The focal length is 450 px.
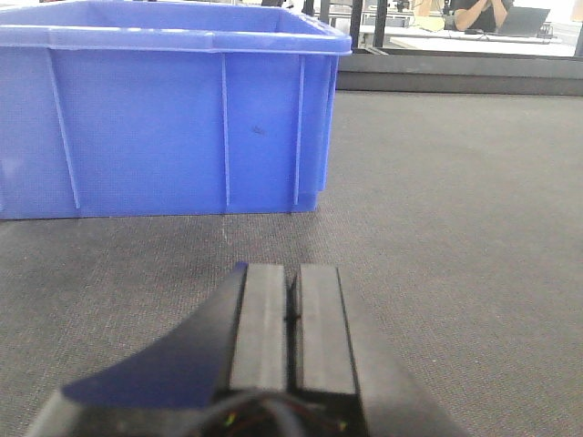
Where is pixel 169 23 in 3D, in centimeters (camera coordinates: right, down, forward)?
(-18.7, -29.5, 76.3)

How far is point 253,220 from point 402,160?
275 mm

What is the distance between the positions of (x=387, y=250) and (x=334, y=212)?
80mm

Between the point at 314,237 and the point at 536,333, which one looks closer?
the point at 536,333

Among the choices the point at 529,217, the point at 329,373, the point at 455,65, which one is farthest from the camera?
the point at 455,65

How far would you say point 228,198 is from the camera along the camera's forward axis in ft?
1.420

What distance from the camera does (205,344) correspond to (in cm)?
7.9

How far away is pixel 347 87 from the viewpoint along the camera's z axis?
3.287 feet

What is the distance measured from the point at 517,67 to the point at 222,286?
1109 millimetres

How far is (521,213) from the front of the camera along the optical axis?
0.483 meters

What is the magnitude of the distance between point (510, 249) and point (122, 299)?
0.333 meters

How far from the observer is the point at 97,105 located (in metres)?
0.370

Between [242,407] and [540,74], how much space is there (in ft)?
3.851

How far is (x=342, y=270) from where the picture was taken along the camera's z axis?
36.2cm

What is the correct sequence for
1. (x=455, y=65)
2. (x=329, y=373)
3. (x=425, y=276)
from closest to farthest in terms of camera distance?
(x=329, y=373)
(x=425, y=276)
(x=455, y=65)

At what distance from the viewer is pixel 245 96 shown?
0.389 metres

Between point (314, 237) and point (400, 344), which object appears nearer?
point (400, 344)

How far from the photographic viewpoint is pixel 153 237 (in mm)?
396

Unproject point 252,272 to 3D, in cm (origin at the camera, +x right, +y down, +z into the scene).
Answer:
(-0.7, 1.8, 10.8)

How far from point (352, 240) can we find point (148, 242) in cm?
17.9

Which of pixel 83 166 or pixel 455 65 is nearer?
pixel 83 166

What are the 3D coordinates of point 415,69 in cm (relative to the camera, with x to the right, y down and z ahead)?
(29.8, -28.5, 100.2)

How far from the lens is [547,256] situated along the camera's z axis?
40.4cm
